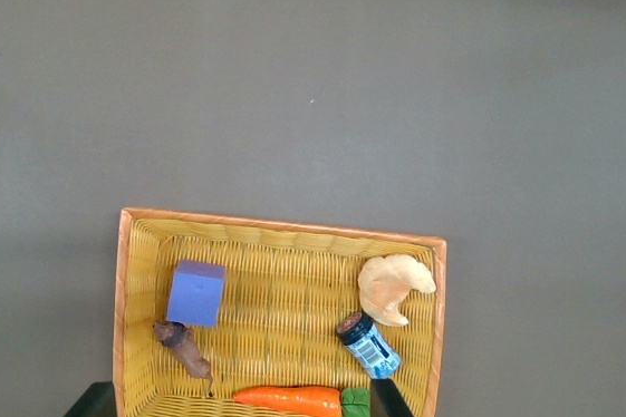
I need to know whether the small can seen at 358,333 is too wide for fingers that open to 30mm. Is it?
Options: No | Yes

Yes

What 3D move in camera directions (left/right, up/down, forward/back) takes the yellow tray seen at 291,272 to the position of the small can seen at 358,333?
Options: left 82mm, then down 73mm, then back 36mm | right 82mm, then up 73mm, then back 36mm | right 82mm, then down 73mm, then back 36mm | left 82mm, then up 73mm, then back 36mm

right 82mm, then down 73mm, then back 36mm

